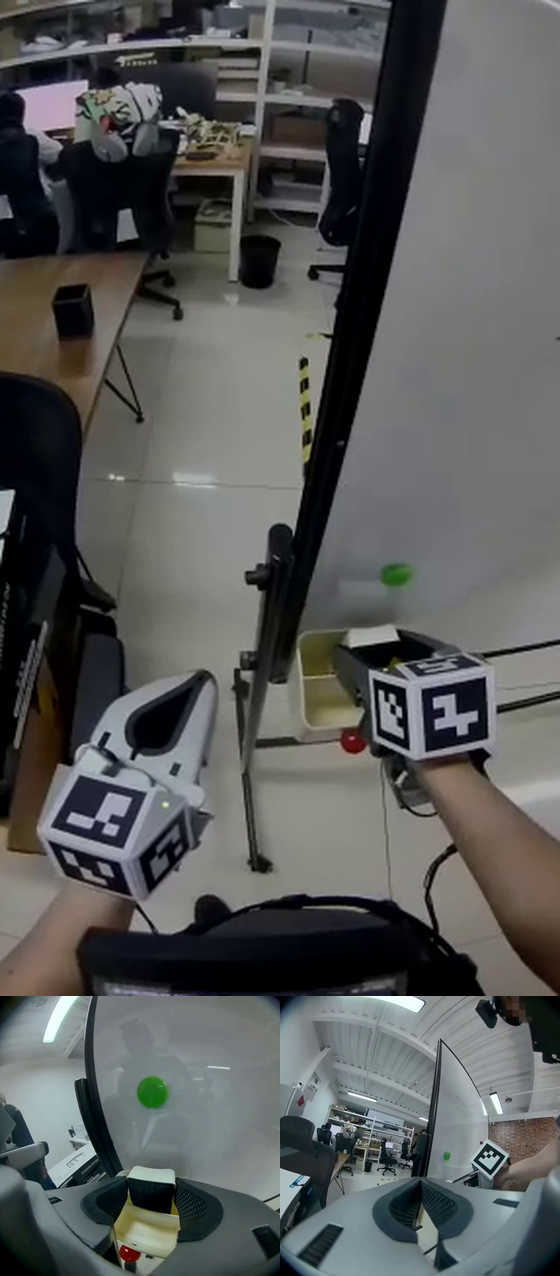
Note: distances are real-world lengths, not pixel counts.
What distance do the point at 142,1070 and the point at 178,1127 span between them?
0.242 feet

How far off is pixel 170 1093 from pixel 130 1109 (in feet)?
0.167

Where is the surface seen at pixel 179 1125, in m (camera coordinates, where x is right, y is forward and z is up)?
(0.043, 0.085, 0.012)

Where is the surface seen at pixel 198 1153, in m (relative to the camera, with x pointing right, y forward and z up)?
(0.075, 0.088, -0.023)

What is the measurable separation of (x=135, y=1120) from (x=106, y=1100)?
0.053 meters

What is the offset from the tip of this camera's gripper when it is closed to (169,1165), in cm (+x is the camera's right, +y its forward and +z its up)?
(3.4, 0.5, 0.8)

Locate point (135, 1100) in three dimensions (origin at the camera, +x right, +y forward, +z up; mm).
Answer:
(-6, 92, 41)

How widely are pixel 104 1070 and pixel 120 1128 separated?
0.282 feet

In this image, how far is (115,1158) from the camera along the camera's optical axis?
147mm

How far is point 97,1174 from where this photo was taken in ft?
1.787

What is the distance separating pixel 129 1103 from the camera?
0.098m

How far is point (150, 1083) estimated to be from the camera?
0.071 meters

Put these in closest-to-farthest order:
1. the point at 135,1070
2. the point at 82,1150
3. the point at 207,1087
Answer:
the point at 207,1087
the point at 135,1070
the point at 82,1150

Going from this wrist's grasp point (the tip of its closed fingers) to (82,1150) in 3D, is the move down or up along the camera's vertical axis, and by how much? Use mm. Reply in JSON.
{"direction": "down", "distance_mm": 81}

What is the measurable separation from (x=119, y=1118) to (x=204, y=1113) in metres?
0.103

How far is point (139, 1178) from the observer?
86 mm

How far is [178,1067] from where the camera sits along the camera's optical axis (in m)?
0.059

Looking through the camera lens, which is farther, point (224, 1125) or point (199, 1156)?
point (199, 1156)

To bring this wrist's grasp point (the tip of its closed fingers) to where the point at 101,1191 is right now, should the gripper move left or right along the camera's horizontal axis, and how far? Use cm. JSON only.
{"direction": "left", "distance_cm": 4.1}

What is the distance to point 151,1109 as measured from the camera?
0.088 m

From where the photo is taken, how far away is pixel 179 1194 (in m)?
0.068

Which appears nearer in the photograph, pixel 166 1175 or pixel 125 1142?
pixel 166 1175

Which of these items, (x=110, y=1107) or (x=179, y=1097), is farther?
(x=110, y=1107)

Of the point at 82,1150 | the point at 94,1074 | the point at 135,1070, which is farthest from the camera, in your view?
the point at 82,1150

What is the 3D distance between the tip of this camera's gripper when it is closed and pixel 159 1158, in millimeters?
27

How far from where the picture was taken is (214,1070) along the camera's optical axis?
0.146 ft
